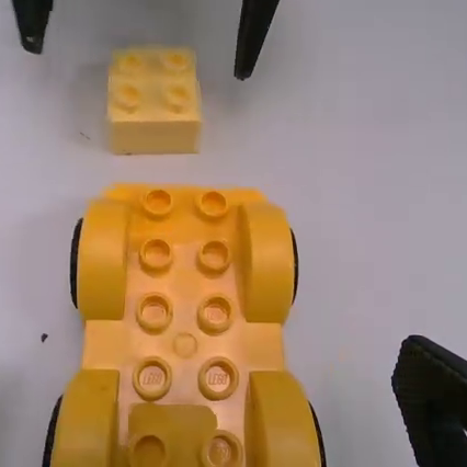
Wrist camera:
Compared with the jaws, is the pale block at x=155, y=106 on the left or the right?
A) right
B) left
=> B
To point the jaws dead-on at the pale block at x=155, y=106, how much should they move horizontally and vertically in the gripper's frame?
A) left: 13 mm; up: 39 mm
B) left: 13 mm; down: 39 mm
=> A
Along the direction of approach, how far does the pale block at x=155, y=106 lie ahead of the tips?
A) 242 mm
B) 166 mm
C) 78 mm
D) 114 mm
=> C
